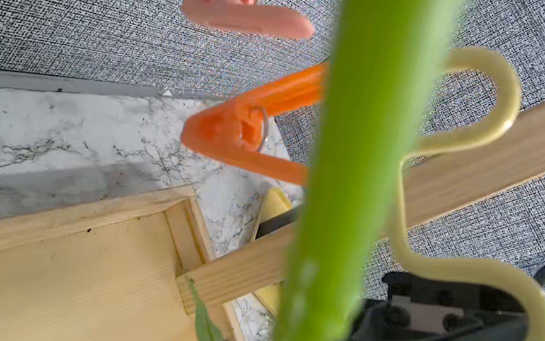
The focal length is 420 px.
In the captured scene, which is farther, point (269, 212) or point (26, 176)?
point (269, 212)

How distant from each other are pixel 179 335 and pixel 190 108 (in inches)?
13.01

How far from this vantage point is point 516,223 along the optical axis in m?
0.808

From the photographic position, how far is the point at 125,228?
48.4cm

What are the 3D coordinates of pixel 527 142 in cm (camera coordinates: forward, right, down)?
(34.5, 19.6, -2.3)

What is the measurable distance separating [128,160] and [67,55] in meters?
0.143

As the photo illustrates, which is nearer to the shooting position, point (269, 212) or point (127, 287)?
point (127, 287)

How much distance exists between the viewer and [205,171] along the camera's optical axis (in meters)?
0.662

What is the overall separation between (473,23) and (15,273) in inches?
32.59

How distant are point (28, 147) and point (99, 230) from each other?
4.39 inches

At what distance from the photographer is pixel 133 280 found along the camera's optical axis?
1.545 feet

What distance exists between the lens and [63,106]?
47.7cm

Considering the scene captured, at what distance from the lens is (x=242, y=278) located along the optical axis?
47.8 centimetres

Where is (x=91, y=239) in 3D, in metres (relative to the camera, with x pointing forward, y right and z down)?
(0.443, -0.193, 0.067)

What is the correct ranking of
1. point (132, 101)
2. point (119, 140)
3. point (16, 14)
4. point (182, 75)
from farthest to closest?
point (182, 75), point (132, 101), point (119, 140), point (16, 14)

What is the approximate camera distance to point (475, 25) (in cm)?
80.9

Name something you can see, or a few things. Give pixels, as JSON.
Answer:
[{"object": "green stem", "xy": [378, 72]}]

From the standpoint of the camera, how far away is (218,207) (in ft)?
2.158
